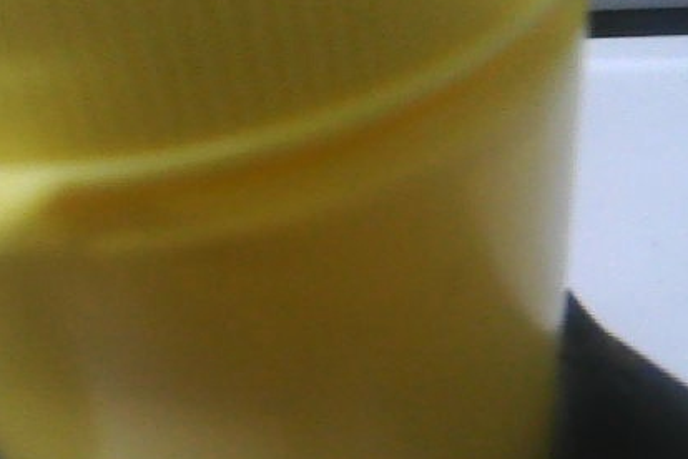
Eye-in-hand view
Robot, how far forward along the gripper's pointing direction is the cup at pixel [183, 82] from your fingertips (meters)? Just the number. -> 0.031
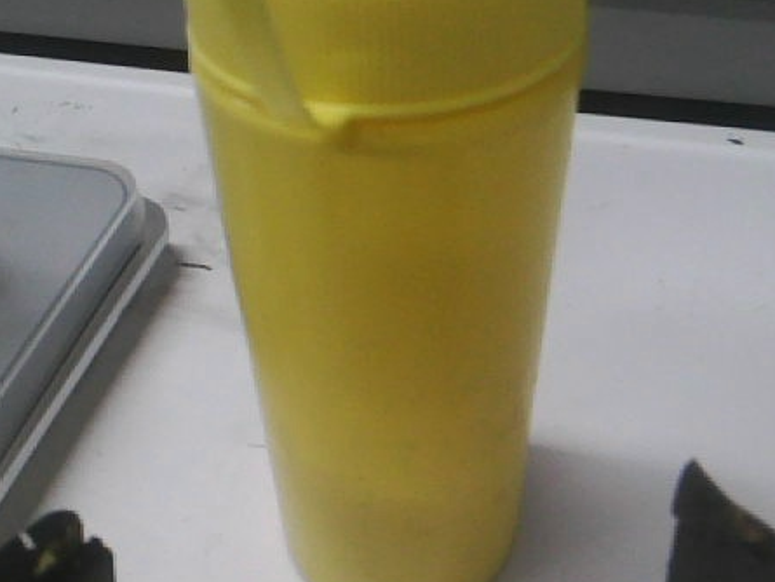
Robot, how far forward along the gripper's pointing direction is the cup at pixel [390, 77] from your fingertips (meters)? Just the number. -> 0.018
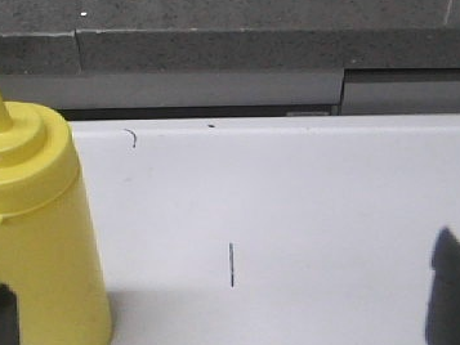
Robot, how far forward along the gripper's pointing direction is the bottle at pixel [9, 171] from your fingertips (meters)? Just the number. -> 0.156
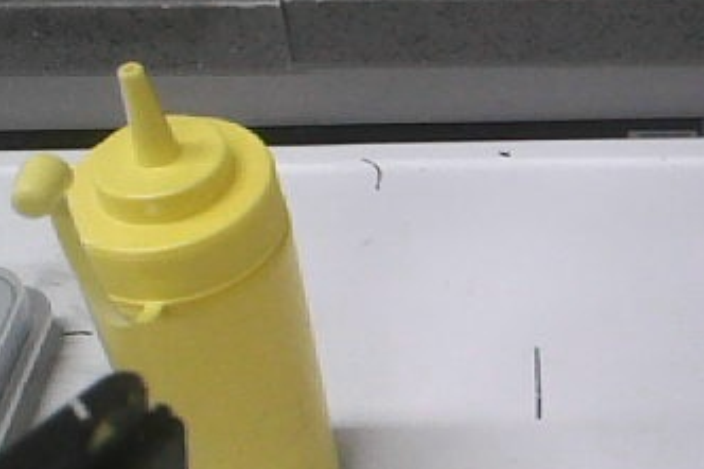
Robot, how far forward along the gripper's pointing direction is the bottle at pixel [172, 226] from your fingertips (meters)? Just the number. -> 0.158
